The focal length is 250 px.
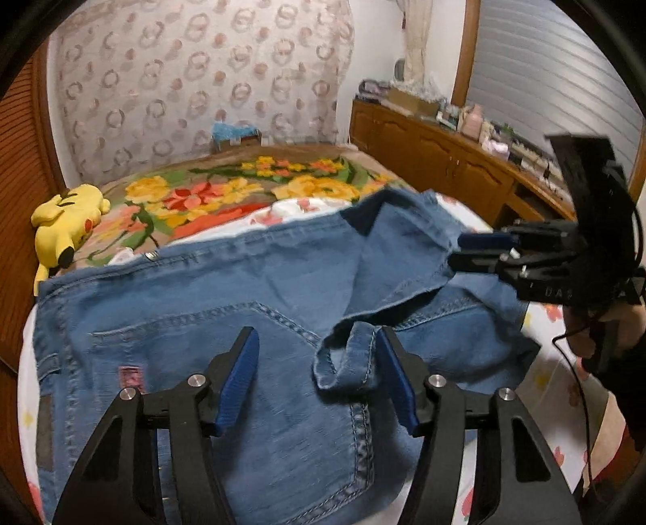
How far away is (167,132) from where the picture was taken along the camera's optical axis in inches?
51.05

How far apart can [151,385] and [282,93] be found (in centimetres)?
190.9

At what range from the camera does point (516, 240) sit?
6.01 inches

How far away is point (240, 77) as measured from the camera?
4.158 ft

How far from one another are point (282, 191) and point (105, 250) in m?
0.626

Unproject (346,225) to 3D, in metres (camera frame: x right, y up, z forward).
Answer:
(0.032, 0.047, 0.251)

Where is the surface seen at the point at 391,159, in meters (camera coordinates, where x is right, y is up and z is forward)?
(0.544, 0.802, 1.602)

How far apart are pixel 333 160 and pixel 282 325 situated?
43.92 inches

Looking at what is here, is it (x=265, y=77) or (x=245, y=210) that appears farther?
(x=265, y=77)

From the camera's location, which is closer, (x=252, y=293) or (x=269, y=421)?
(x=269, y=421)

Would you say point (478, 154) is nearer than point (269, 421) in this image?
No

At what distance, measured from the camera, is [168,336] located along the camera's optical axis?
13.2cm

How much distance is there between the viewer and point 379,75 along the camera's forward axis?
157.6cm

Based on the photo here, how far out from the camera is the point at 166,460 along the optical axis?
3.18 inches

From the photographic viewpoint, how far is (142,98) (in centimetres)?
102.6

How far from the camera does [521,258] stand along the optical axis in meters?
0.133

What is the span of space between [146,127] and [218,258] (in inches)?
68.64

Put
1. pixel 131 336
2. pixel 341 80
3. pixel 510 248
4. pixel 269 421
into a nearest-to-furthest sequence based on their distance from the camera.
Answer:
pixel 269 421
pixel 131 336
pixel 510 248
pixel 341 80

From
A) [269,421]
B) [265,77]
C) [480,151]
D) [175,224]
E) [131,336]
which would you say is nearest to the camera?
[269,421]

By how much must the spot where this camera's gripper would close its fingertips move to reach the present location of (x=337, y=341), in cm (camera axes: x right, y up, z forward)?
(1.3, -0.6, 1.3)

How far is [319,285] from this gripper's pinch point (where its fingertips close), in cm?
7.2

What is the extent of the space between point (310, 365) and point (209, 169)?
41.36 inches

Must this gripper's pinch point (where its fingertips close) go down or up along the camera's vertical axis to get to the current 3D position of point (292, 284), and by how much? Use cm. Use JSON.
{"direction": "up", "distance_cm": 2.5}

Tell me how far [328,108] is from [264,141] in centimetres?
56.4

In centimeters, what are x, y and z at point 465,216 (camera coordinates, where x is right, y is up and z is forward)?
(24.6, 9.1, 35.0)

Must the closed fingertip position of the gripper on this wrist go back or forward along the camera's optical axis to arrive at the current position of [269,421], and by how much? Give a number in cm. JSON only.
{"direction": "back", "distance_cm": 2.6}

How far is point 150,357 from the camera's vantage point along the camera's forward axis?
0.398 ft
